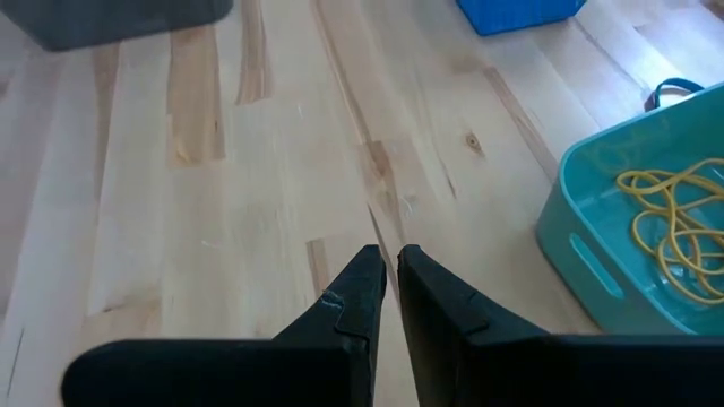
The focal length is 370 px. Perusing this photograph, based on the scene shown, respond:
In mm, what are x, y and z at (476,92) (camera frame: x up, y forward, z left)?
(84, 282, -90)

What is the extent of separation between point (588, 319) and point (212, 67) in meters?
0.325

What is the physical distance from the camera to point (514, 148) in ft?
0.833

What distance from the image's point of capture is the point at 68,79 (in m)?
0.311

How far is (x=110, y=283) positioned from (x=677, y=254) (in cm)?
32.8

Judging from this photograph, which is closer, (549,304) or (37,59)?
(549,304)

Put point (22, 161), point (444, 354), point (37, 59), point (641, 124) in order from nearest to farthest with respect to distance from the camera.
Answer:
point (444, 354), point (641, 124), point (22, 161), point (37, 59)

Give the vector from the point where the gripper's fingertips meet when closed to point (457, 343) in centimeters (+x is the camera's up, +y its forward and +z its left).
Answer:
(-0.6, -4.7, -0.6)

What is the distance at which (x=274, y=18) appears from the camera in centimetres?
34.1

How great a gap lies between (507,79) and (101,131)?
31.7cm

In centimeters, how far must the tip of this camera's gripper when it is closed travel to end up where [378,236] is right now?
11.6

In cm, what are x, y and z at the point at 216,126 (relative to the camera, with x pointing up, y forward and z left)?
(5.7, 27.7, 10.8)

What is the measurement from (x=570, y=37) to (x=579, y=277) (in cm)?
22.5

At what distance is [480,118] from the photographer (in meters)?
0.269

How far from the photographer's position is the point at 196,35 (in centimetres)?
33.3

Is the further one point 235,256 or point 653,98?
point 653,98

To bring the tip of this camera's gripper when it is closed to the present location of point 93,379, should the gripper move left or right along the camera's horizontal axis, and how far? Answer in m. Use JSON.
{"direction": "left", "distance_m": 0.035}

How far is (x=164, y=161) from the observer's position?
10.32 inches

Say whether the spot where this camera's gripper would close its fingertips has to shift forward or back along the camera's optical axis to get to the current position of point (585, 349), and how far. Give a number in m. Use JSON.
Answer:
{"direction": "back", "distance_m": 0.074}

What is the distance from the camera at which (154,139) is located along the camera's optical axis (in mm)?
273

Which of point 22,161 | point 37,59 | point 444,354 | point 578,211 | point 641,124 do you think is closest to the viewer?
point 444,354

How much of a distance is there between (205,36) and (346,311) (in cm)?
34.4

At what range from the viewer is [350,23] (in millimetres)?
332

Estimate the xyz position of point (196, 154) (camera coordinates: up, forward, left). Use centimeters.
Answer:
(3.4, 26.4, 11.8)

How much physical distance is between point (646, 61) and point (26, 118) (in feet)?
1.626

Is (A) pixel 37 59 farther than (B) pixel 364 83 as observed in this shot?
Yes

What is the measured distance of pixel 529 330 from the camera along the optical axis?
6.1 centimetres
